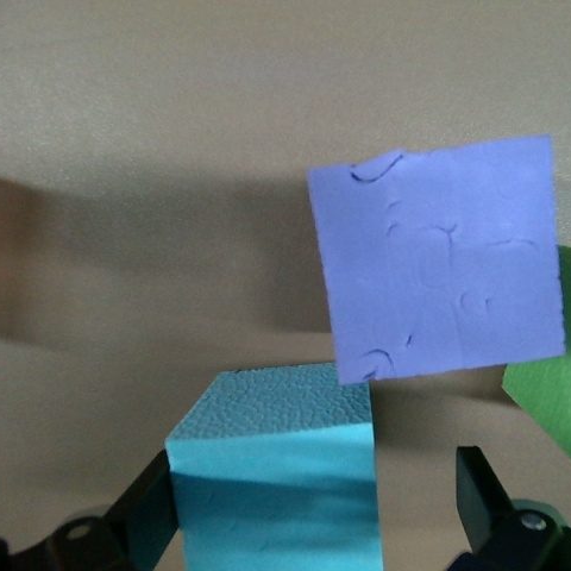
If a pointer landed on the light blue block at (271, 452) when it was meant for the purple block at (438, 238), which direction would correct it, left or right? Right
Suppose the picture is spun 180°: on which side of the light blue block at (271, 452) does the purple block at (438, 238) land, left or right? Left
